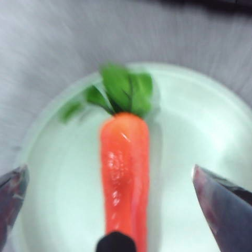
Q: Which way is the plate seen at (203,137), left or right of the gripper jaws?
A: Right!
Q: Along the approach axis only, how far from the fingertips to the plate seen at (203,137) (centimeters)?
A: Around 5.8 centimeters forward.
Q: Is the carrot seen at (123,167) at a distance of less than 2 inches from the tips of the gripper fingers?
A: Yes.
